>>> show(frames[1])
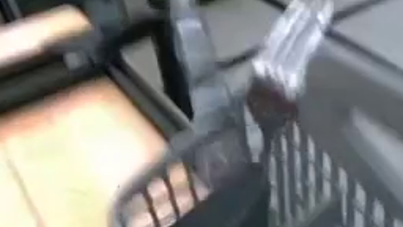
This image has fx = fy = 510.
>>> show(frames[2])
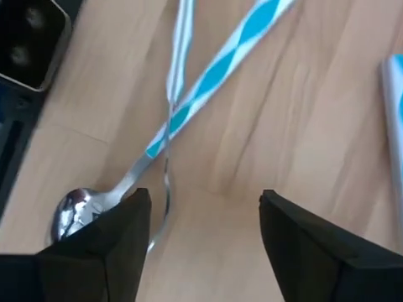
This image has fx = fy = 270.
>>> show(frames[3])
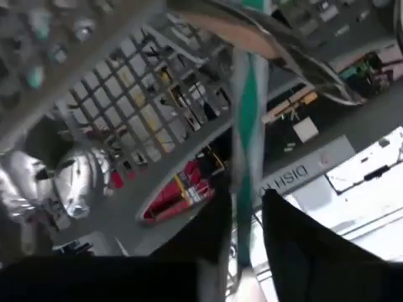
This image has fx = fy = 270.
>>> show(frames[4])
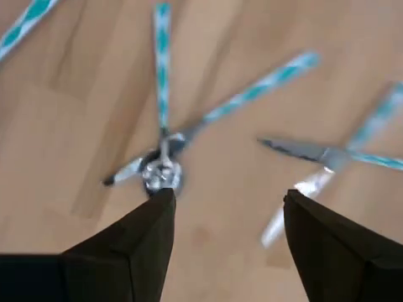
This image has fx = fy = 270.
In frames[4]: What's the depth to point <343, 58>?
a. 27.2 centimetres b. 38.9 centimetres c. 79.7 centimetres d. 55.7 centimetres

a

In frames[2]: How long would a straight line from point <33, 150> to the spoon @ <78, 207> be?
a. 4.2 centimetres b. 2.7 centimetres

a

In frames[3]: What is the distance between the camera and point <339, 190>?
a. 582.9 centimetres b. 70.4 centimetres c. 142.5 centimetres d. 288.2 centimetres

d

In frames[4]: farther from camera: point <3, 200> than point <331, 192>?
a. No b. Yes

a

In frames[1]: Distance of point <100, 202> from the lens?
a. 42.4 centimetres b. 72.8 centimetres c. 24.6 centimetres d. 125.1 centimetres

a

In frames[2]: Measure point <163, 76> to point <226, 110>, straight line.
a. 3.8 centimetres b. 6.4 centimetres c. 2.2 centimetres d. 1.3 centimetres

a

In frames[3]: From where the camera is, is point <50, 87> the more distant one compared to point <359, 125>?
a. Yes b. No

b

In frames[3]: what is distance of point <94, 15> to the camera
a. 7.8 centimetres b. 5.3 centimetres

a

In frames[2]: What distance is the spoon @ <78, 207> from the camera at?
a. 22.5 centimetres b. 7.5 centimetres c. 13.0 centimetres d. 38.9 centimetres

c

